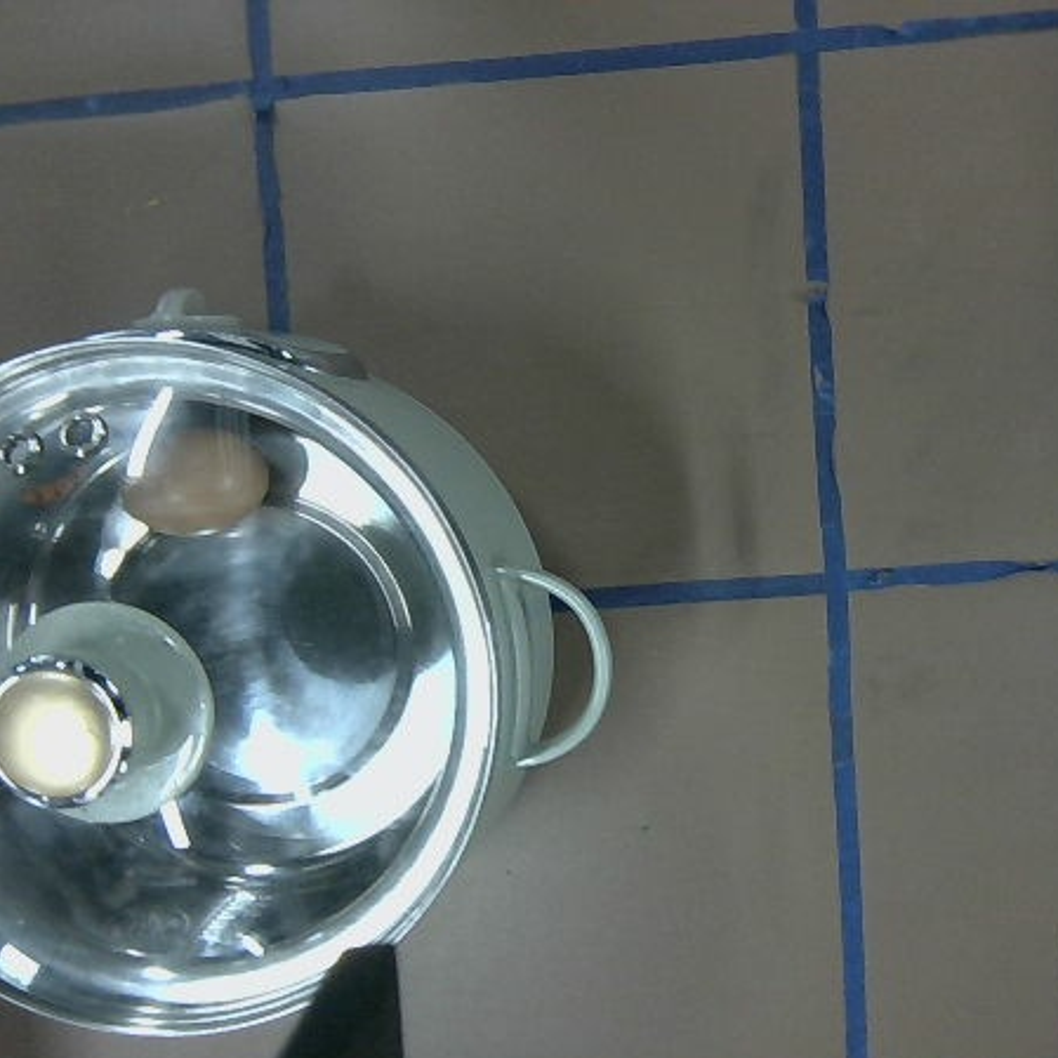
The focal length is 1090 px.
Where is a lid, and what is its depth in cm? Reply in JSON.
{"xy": [144, 842], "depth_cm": 44.1}
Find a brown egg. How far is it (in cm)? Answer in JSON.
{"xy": [201, 484], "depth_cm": 43.3}
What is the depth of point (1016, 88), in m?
0.474
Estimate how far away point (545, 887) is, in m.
0.509
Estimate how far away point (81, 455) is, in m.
0.416
